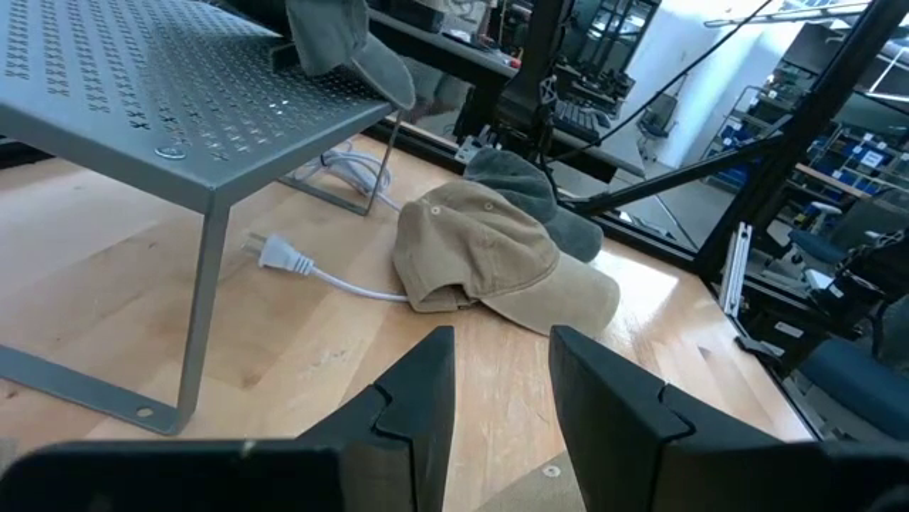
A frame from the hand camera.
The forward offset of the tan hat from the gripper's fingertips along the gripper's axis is 10.4 in.
